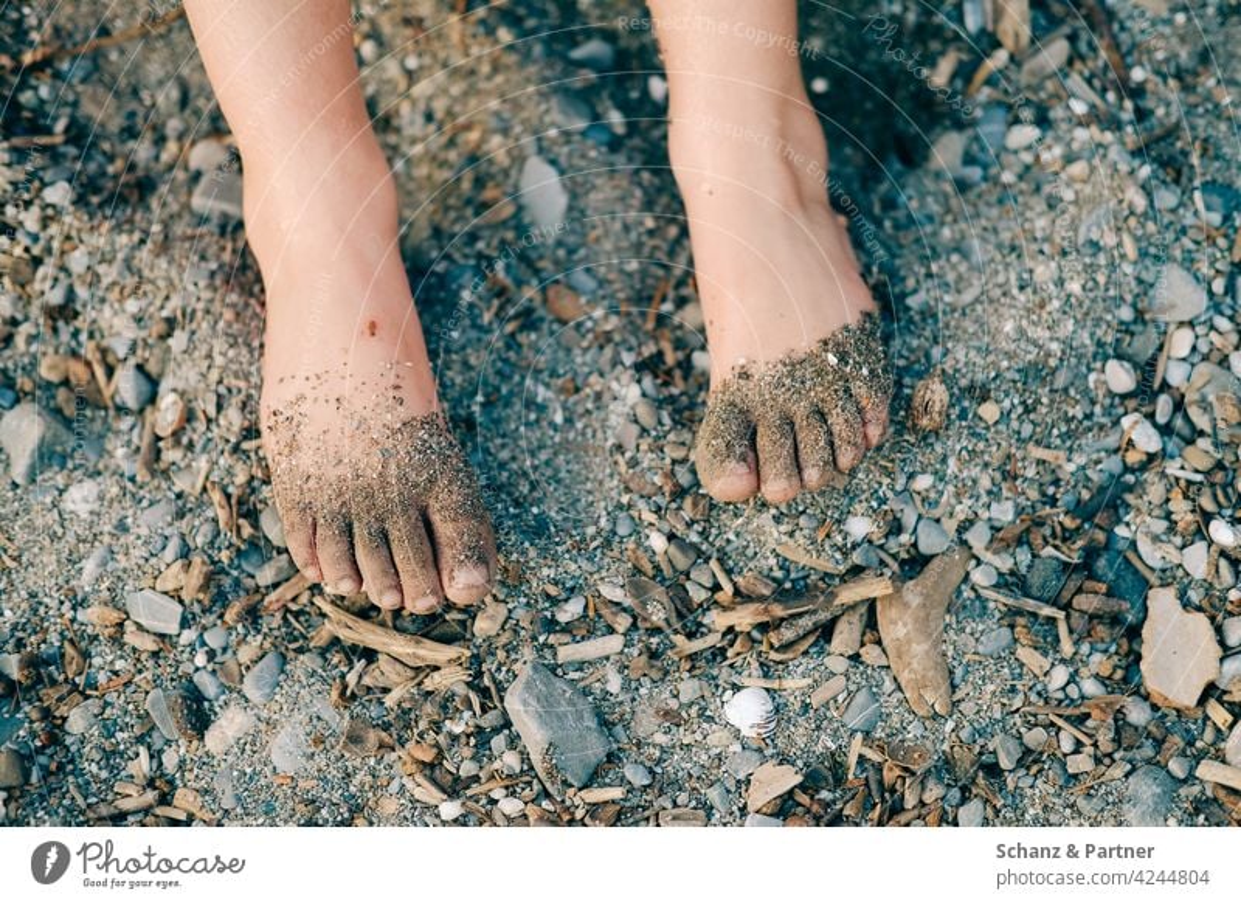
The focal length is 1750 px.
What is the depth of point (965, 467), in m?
0.637
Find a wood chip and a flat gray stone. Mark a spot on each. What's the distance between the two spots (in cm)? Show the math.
Wood chip: pixel (390, 640), depth ≈ 62.7 cm
Flat gray stone: pixel (556, 728), depth ≈ 61.8 cm
Difference in the image plane ≈ 6.7 cm
Depth difference = 62.7 − 61.8 = 0.9 cm
Total distance = √(difference in the image plane² + depth difference²) = √(6.7² + 0.9²) = 6.8 cm
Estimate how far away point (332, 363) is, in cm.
63.0
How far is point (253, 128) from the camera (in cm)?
63.4
